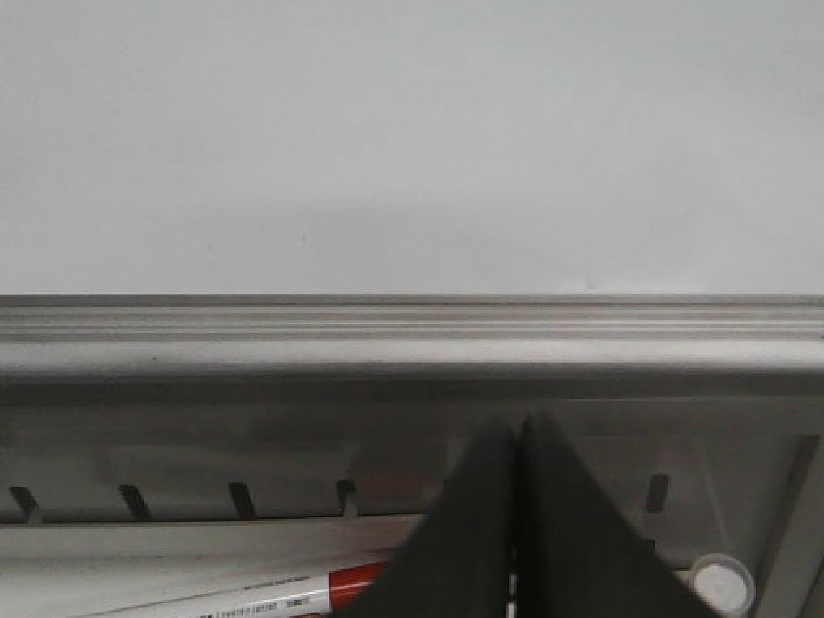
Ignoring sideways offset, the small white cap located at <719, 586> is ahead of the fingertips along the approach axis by 8 cm.
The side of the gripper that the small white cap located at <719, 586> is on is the right.
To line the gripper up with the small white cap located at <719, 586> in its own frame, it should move 5 cm right and 9 cm down.
